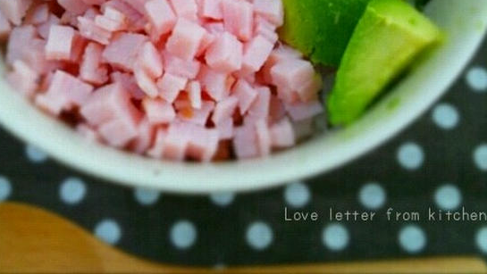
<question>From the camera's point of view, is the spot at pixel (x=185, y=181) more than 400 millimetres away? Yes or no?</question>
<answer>no</answer>
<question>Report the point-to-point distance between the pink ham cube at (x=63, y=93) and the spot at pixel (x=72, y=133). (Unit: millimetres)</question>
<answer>approximately 10 millimetres</answer>
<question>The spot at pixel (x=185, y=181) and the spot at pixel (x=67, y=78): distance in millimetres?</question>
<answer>approximately 36 millimetres</answer>
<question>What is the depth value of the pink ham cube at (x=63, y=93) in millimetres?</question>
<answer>approximately 245 millimetres</answer>
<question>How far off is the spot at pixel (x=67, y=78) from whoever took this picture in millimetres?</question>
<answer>approximately 246 millimetres</answer>
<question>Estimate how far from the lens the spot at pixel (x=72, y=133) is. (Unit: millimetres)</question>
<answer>approximately 240 millimetres</answer>
